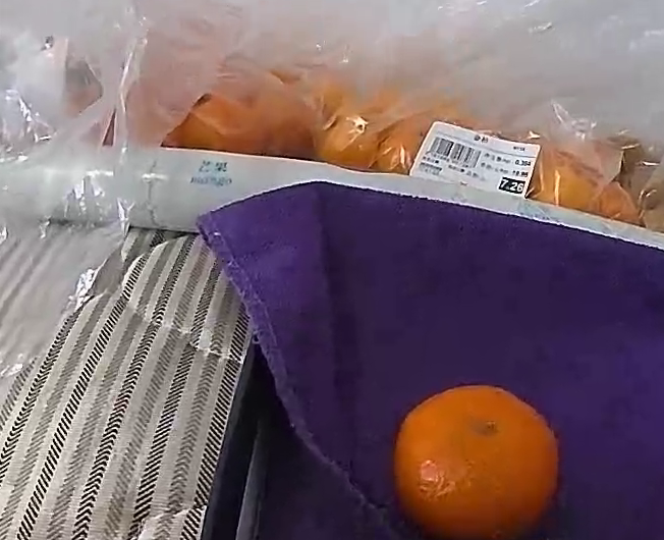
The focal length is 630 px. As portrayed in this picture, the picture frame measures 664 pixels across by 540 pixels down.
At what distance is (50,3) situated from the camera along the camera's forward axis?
174 millimetres

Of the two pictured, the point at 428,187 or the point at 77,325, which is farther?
the point at 428,187

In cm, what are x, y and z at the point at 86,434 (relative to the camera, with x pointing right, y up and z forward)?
(-7.5, -4.4, 17.2)

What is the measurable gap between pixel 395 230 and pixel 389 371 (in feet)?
0.177

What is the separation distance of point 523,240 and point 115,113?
150 millimetres

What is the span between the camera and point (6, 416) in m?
0.175

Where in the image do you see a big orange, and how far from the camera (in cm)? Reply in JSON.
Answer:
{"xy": [478, 466], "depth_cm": 13.4}

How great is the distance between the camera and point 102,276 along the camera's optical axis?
23.7 centimetres

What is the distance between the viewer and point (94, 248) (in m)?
0.250

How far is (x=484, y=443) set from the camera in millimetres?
137

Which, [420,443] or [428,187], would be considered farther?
[428,187]

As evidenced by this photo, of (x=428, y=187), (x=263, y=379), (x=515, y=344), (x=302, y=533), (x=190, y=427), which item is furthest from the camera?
(x=428, y=187)

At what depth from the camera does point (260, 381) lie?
152 mm

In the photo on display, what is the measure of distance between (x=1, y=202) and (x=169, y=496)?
12.8 cm

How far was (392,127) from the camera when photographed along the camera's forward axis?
31.6cm

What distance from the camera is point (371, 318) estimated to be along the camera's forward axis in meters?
0.205

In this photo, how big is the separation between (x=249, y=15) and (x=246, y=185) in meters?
0.165

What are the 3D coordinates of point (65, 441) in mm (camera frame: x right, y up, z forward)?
(-81, -45, 169)
